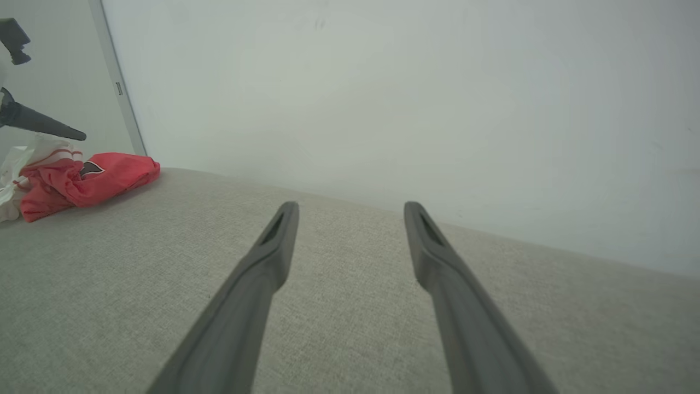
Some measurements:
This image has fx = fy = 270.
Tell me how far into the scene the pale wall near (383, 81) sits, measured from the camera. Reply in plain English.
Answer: Its depth is about 17.6 inches.
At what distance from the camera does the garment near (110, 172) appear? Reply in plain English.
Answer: I'd estimate 13.9 inches.
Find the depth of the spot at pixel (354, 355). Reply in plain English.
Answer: It's 6.3 inches away.
